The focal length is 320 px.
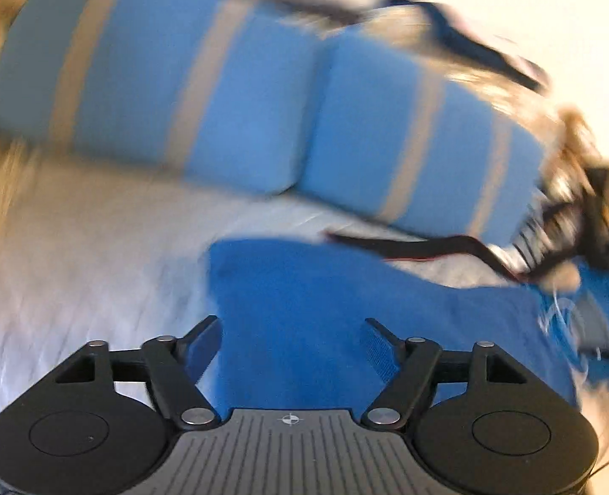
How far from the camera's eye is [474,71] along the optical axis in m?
0.61

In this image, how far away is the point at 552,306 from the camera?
1.833 ft

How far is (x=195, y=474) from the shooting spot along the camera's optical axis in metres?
0.04

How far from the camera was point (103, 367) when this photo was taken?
72 millimetres

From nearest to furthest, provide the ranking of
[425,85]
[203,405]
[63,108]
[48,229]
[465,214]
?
[203,405], [48,229], [63,108], [425,85], [465,214]

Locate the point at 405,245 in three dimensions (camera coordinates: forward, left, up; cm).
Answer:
(55.3, -18.4, 0.4)

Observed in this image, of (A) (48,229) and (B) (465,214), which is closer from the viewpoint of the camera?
(A) (48,229)

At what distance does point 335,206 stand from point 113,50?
505mm

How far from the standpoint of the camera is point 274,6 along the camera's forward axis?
0.50 meters

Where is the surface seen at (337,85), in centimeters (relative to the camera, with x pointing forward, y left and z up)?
(52.3, -6.2, 29.6)

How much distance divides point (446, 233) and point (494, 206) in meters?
0.15

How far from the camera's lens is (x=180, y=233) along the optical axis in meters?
0.40

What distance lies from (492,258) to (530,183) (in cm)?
23.6

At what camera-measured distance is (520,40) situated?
68.7 cm

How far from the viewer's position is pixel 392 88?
0.53m

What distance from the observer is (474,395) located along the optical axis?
0.06 m

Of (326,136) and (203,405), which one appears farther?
(326,136)

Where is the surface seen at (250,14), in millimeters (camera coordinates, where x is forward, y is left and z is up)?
(445, 92, 419)

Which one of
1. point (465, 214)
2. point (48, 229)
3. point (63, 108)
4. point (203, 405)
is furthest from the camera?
point (465, 214)

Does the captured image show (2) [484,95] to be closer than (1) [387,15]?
No

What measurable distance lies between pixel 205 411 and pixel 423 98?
0.64m

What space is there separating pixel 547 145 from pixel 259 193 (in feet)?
2.86

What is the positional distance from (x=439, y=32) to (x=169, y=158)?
24.59 inches
